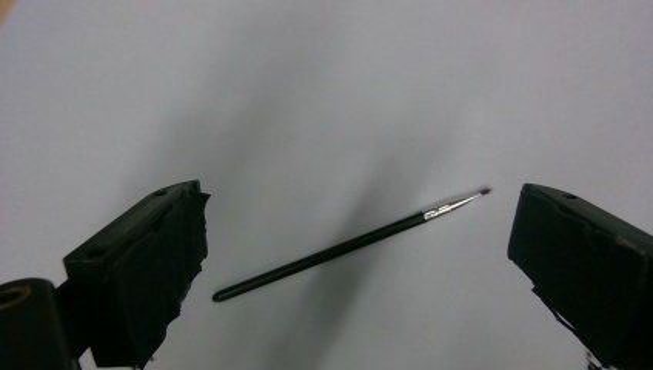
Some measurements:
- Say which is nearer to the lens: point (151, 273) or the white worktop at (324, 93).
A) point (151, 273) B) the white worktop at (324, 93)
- A) point (151, 273)
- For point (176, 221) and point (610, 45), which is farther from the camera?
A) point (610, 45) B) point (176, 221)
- A) point (610, 45)
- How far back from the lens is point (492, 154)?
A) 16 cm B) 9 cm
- A) 16 cm
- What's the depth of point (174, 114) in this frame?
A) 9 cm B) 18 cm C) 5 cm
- B) 18 cm
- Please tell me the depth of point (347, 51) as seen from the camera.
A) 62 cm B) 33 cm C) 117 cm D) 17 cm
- D) 17 cm
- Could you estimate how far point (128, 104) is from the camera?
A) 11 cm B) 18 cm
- B) 18 cm
